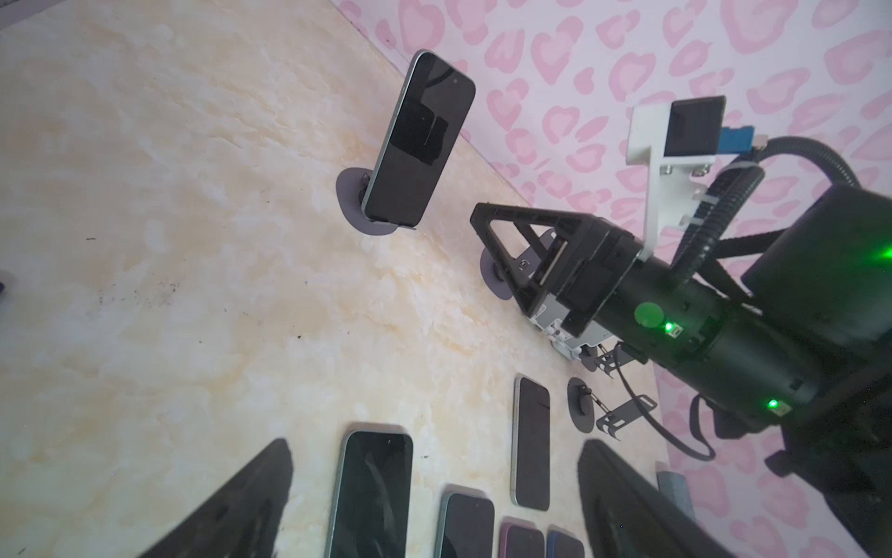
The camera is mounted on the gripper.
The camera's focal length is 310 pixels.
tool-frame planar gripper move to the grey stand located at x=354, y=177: 0.095 m to the left / 0.021 m up.
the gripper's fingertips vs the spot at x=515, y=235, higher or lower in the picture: Lower.
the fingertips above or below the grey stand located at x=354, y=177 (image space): Below.
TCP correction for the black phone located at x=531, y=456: 0.126 m to the right / 0.294 m down.
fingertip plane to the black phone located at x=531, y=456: 0.205 m.
